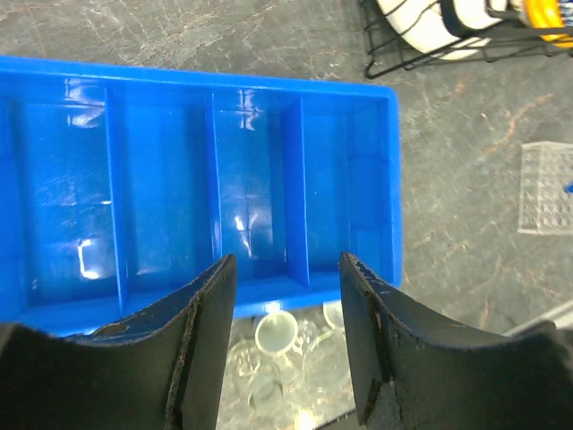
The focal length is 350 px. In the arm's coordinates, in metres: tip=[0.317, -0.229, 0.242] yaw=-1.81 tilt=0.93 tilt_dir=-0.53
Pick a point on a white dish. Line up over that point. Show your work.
White dish: at (416, 20)
Going straight down, the gripper lands at: (219, 236)
Error right in the picture ≈ 0.214 m
Error up in the picture ≈ 0.231 m
Picture right, in the arm's axes = (cos(yaw), sin(yaw)) = (cos(-1.81), sin(-1.81)) = (-0.237, -0.972)
Picture up, in the arm's axes = (-sin(yaw), cos(yaw)) = (0.972, -0.237)
Move = error right * picture right + error up * picture up = 0.214 * (-0.237, -0.972) + 0.231 * (0.972, -0.237) = (0.174, -0.263) m
Goal = tip + move = (0.317, -0.229) + (0.174, -0.263) = (0.491, -0.492) m
Distance to move = sqrt(0.174^2 + (-0.263)^2) = 0.315 m
Lined up before moving (within 0.02 m)? 0.315 >= 0.02, so no
